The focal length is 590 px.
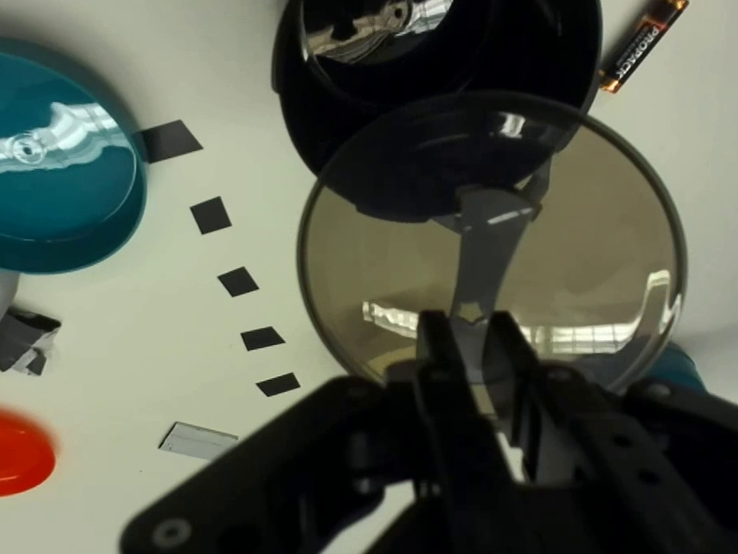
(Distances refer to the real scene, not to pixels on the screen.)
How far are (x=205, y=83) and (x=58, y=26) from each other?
6.3 cm

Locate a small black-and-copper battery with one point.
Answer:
[643,41]

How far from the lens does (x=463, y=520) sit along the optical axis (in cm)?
7.8

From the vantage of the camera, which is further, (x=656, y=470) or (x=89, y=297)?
(x=89, y=297)

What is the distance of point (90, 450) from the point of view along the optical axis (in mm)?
439

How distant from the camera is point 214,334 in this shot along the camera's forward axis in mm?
379

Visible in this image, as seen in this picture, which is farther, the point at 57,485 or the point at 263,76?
the point at 57,485

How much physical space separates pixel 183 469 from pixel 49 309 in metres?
0.191

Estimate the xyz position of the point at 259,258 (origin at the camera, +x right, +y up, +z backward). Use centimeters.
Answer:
(-6.5, 1.1, -34.5)

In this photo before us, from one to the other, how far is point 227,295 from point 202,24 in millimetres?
162

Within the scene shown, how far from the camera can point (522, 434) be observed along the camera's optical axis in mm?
135

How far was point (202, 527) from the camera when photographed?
0.085 meters

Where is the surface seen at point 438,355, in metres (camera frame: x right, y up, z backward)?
(0.016, -0.018, -0.139)

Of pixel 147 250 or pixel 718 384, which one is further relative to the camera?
pixel 718 384

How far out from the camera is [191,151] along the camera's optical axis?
0.958ft

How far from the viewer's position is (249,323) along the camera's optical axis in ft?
1.239

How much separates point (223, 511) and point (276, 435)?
0.020m

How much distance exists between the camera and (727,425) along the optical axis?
109 mm
